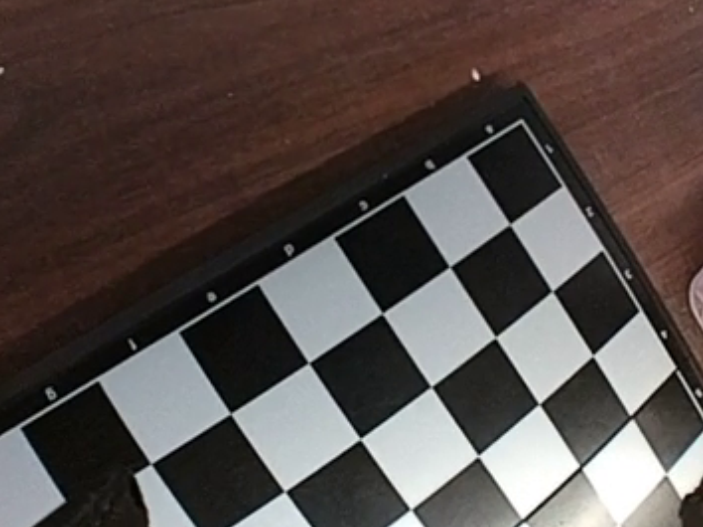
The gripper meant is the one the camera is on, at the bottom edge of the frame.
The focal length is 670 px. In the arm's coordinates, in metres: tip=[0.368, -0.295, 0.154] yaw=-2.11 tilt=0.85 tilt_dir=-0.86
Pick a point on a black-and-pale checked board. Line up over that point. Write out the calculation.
Black-and-pale checked board: at (421, 414)
Spot straight below the gripper: (291, 461)
Gap right in the image ≈ 0.045 m
Gap up in the image ≈ 0.016 m
Image right, in the arm's axes = (cos(yaw), sin(yaw)) = (cos(-2.11), sin(-2.11)) = (-0.513, -0.858)
Image up, in the arm's axes = (-sin(yaw), cos(yaw)) = (0.858, -0.513)
Move = gap right × image right + gap up × image up = 0.045 × (-0.513, -0.858) + 0.016 × (0.858, -0.513) = (-0.009, -0.047) m
Goal = tip + move = (0.368, -0.295) + (-0.009, -0.047) = (0.359, -0.342) m
Distance to move = √((-0.009)² + (-0.047)²) = 0.048 m
Already lined up (within 0.02 m)? 0.048 ≥ 0.02, so no
